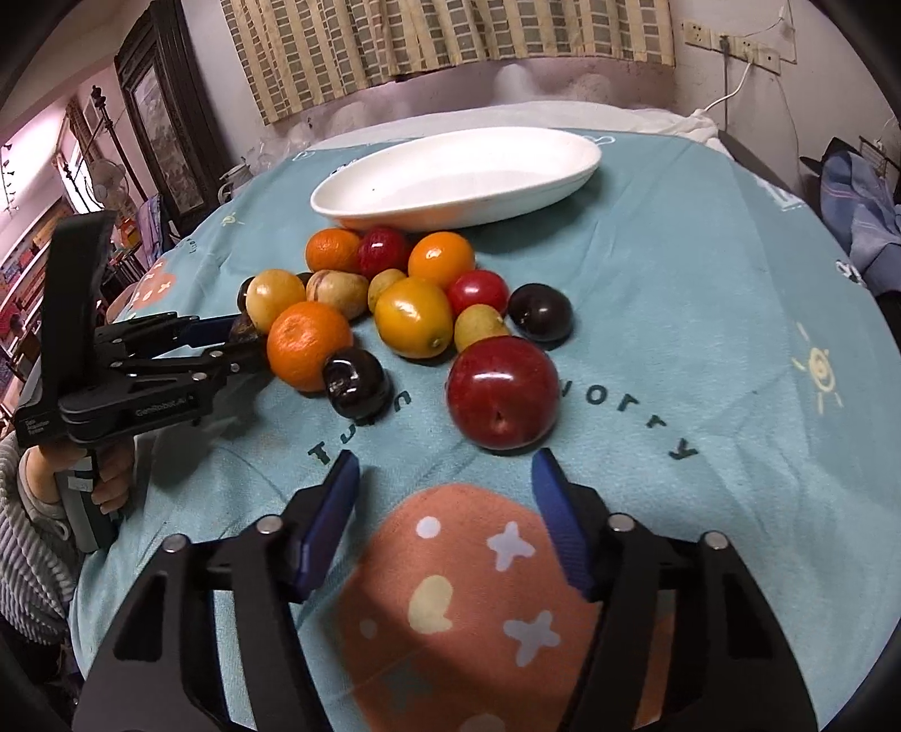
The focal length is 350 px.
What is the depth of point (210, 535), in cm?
12.5
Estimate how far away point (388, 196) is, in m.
0.307
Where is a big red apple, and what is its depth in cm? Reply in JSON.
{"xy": [503, 391], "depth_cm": 11.2}
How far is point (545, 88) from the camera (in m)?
0.766
